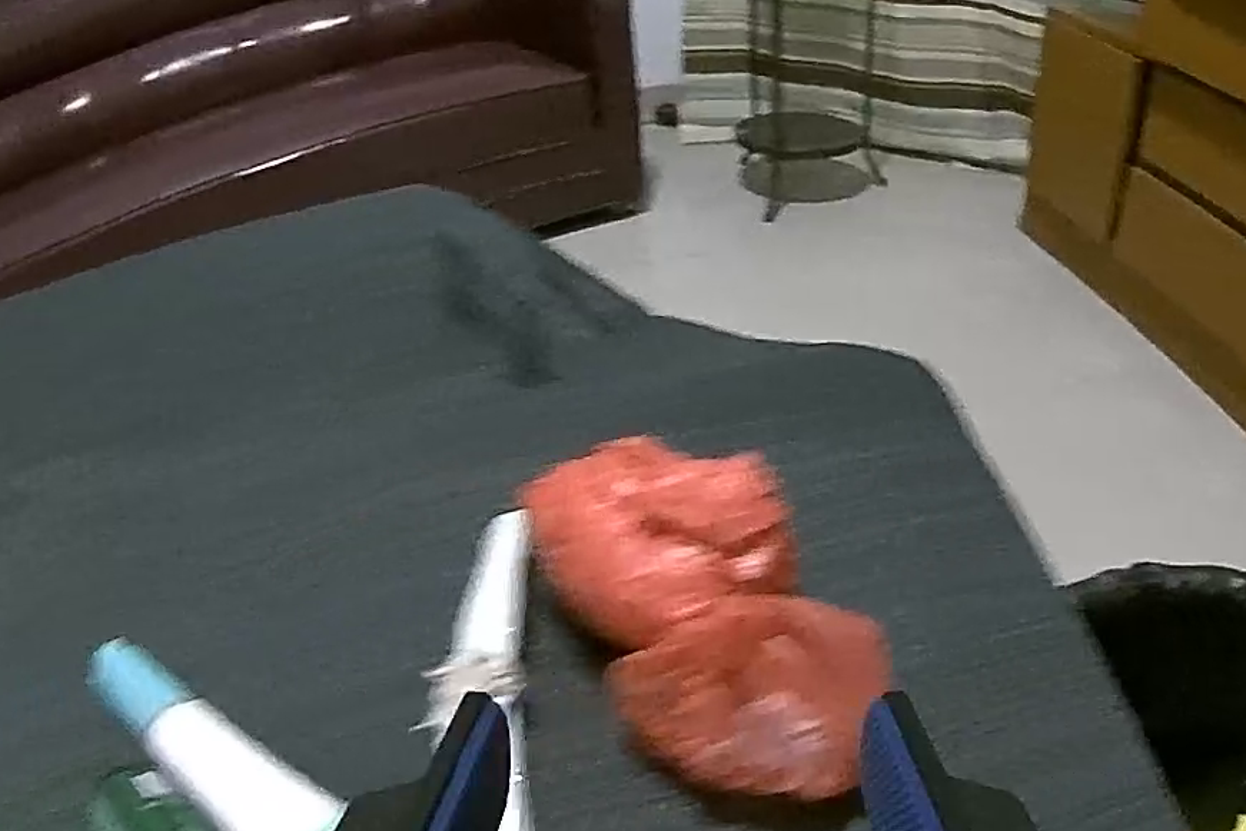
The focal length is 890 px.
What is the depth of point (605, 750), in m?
0.19
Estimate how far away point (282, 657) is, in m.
0.21
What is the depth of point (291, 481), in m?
0.26
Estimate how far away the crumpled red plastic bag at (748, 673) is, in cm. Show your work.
Physical size ≈ 4.0 cm
Endpoints: (737, 795), (755, 596)
Size in pixels = √((755 − 737)² + (795 − 596)²) = 200 px
Depth = focal length × physical size / size in pixels = 890 × 4.0 / 200 = 17.8 cm
